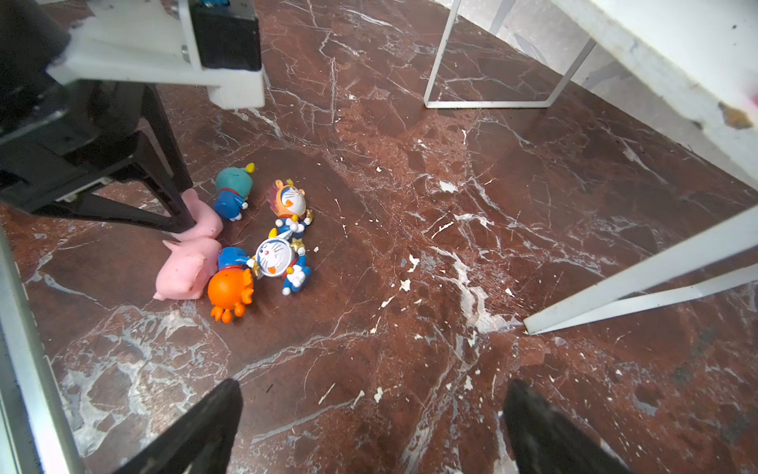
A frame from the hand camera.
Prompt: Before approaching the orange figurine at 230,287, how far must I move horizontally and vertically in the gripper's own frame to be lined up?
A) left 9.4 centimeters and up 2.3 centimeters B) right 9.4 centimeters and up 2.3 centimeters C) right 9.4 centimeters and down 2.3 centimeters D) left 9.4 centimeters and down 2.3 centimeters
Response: D

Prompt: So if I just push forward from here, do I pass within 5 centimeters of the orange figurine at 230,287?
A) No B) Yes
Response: A

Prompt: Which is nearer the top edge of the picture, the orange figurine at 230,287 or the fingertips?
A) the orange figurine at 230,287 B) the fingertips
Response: A

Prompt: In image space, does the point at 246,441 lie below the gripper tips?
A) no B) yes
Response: B

